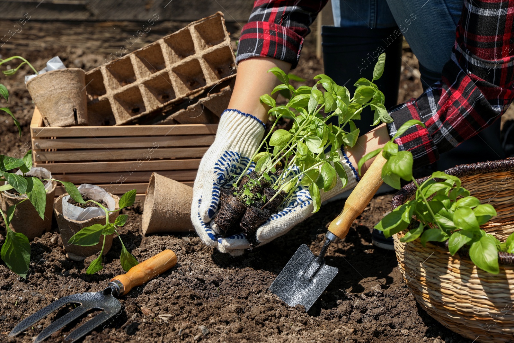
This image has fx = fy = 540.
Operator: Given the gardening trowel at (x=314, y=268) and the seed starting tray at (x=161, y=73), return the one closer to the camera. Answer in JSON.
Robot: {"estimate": "gardening trowel"}
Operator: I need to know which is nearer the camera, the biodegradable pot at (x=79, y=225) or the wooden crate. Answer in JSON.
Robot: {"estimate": "biodegradable pot"}
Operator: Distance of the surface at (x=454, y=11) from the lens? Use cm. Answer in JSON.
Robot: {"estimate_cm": 76.2}
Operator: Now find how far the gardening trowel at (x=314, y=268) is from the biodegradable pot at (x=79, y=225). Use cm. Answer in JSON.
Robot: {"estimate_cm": 31.3}
